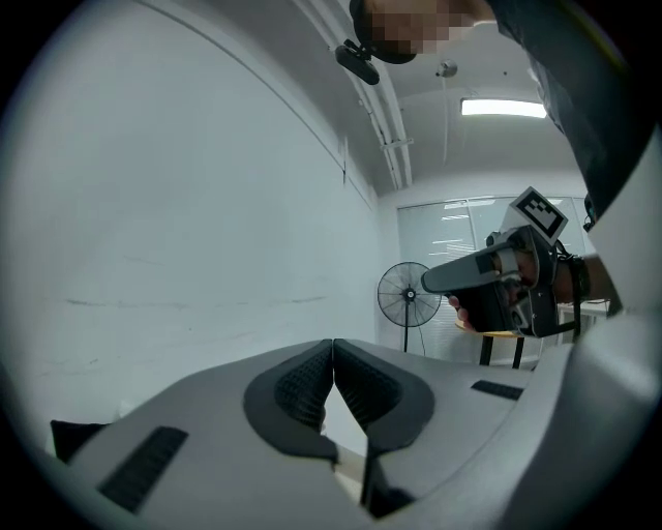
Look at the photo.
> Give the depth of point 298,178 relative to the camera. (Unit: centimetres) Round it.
73
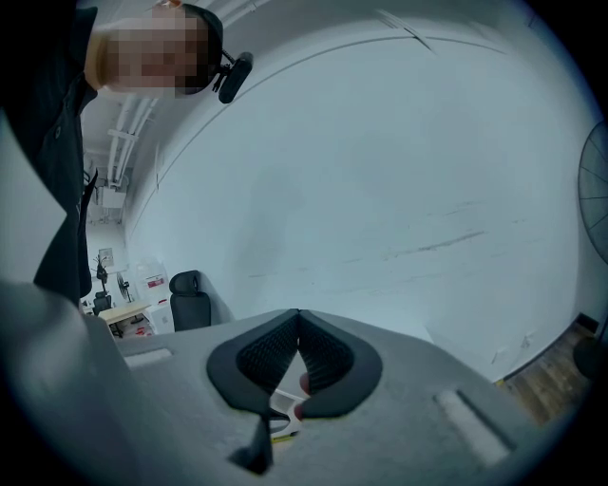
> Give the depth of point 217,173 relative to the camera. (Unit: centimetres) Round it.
72
